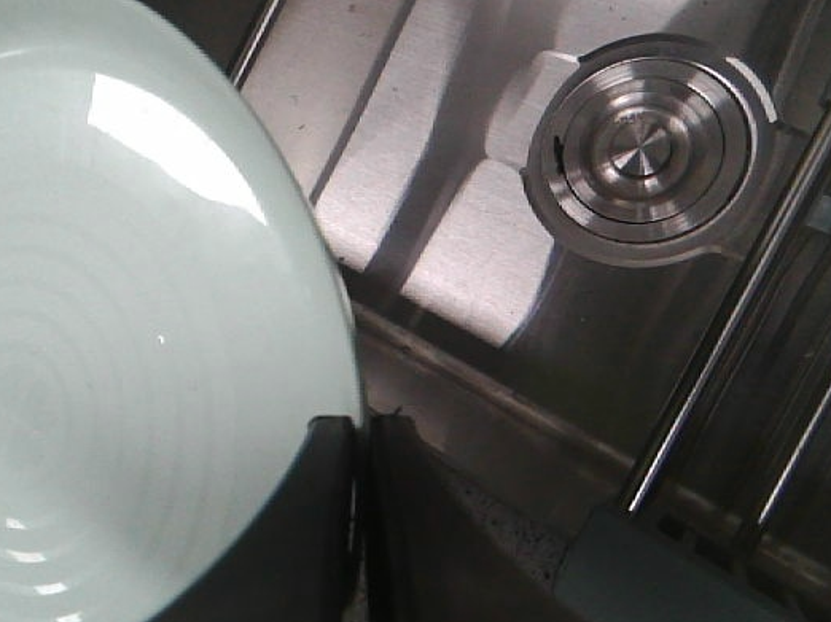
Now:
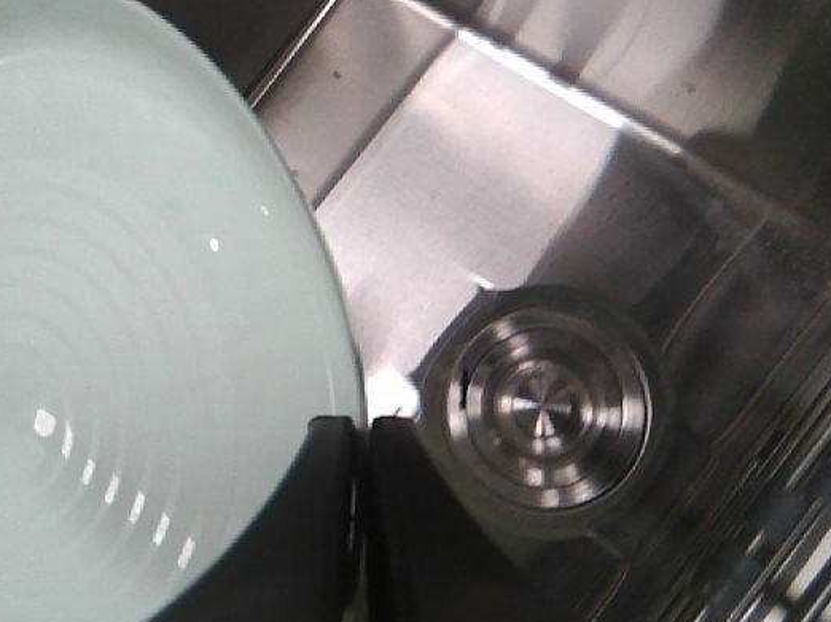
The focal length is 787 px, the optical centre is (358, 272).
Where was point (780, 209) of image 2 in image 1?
out of view
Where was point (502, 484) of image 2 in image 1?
[614, 231]
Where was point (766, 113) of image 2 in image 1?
out of view
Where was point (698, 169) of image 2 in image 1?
out of view
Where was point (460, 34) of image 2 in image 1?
out of view
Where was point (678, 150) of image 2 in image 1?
out of view
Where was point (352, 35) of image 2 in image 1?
out of view
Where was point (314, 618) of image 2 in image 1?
on the gripper
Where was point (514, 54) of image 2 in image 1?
out of view
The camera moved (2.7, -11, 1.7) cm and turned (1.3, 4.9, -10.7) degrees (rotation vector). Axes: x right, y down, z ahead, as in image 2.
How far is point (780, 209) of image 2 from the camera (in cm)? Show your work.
Match in image 1: out of view, so can't triangulate
Estimated depth ≈ 42.9 cm
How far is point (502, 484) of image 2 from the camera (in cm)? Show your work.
Match in image 1: (614, 231)
Lens distortion: small
With the camera's turn undone = (614, 231) rotated by (-1.3, -4.9, 10.7) degrees = (543, 290)
Shift in y = 290 - 484 = -194 px
Pixels from centre = 290 - 272 = 18 px
Depth = (focal length * move down - pixels from centre * move ahead) / shift = (787 * (-11) - 18 * 1.7) / (-194) = (-8657 - 30.6) / (-194) = -8687.6 / (-194) = 44.8 cm
